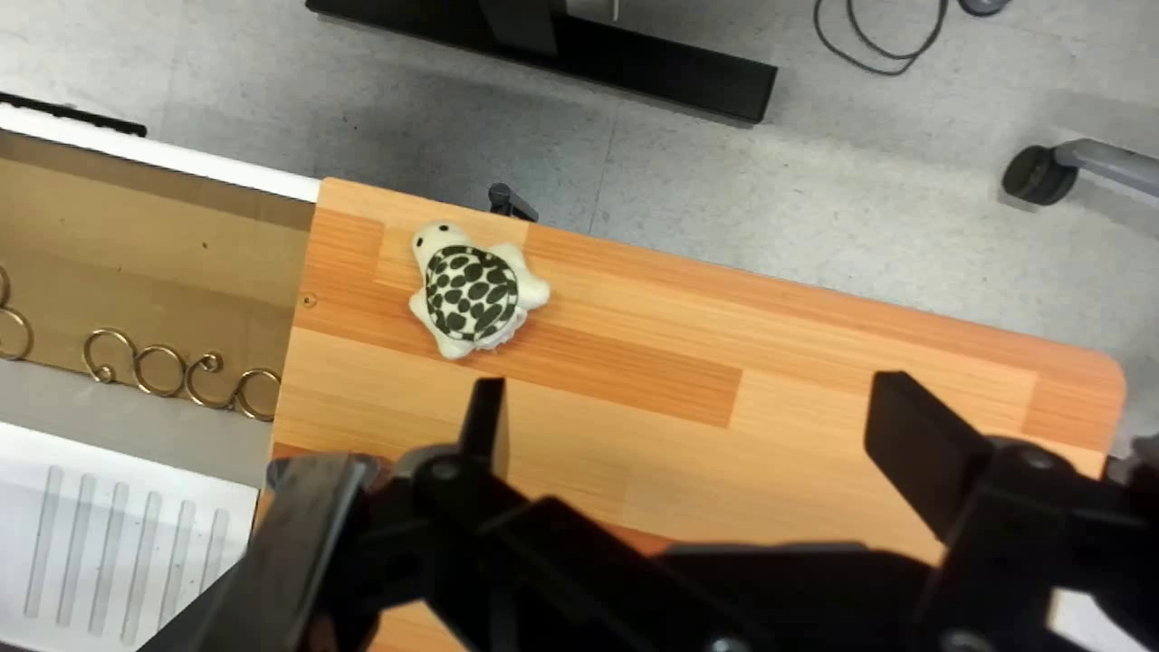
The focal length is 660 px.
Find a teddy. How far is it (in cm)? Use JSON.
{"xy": [472, 292], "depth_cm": 32.0}
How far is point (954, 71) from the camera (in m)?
0.912
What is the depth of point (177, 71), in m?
0.945
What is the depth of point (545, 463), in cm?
34.9
